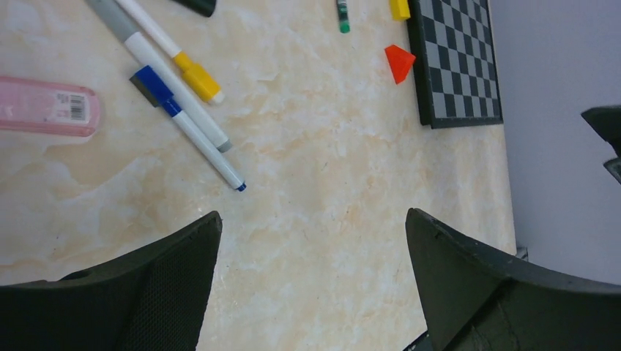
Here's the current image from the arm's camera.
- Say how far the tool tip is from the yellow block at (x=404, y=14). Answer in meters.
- 0.373 meters
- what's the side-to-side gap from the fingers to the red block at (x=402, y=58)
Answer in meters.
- right: 0.108 meters
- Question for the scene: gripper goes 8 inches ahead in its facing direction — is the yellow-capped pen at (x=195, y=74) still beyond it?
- no
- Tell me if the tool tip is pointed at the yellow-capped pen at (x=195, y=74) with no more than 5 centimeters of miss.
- no
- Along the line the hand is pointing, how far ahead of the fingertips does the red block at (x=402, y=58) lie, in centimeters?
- 28.6 centimeters
